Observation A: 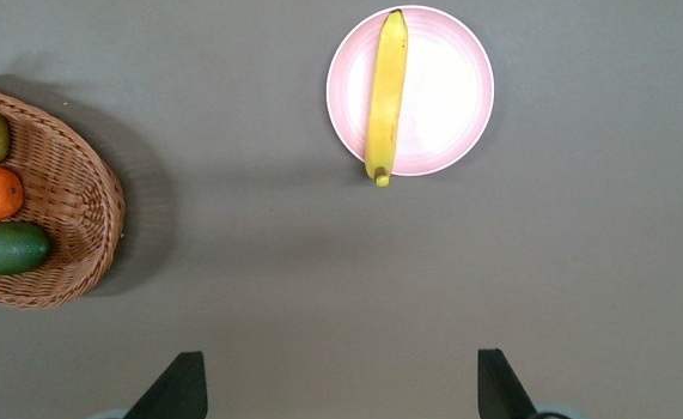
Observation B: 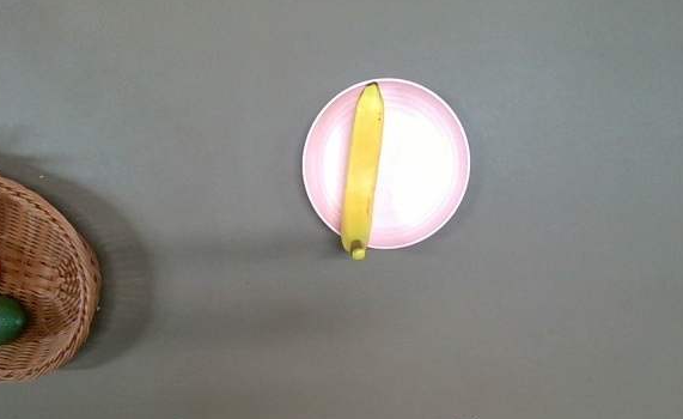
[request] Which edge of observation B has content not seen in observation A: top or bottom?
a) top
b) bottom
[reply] a) top
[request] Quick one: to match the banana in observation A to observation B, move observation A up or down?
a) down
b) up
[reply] a) down
